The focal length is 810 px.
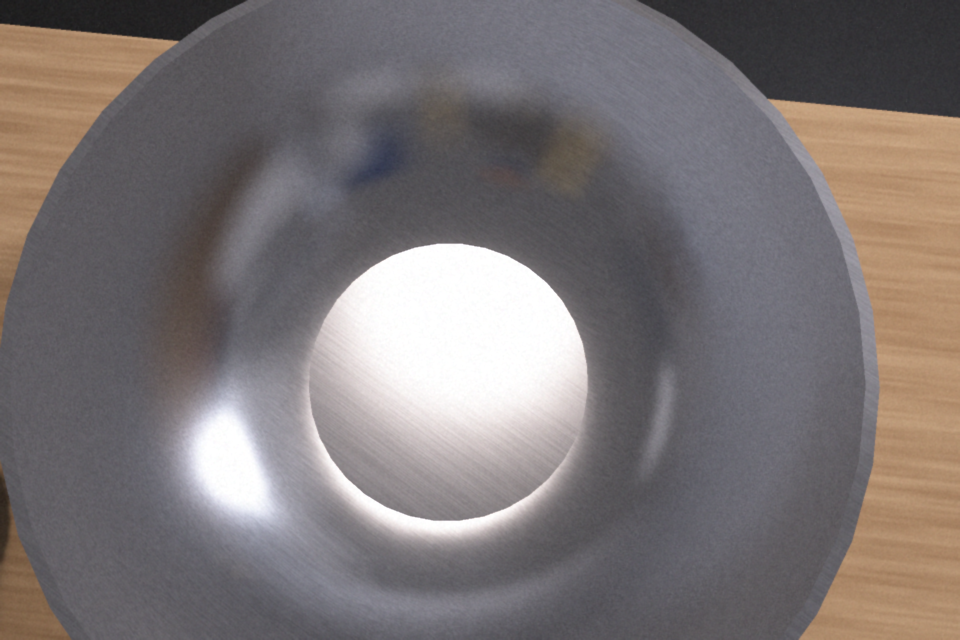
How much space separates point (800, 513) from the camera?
0.179 metres

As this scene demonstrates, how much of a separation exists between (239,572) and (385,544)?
3.9 centimetres

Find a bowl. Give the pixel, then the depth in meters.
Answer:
[438, 338], 0.231 meters

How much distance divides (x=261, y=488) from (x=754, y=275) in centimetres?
14.0

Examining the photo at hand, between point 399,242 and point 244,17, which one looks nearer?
point 244,17

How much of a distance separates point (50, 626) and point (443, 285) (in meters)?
0.143

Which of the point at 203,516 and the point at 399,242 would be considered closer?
the point at 203,516

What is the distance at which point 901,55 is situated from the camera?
3.920 feet

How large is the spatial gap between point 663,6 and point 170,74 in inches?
45.53

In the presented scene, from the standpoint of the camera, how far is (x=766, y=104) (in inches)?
7.29

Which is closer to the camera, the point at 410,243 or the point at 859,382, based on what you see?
the point at 859,382

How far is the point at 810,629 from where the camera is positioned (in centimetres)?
21.9

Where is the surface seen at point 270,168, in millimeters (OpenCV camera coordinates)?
(-57, -41, 220)

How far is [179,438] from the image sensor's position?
20.8 centimetres

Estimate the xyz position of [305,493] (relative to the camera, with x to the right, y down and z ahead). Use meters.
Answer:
(-0.048, 0.048, 0.221)

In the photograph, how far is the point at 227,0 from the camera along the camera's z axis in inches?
47.88

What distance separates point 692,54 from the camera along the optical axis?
189 mm

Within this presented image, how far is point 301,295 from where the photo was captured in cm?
23.2
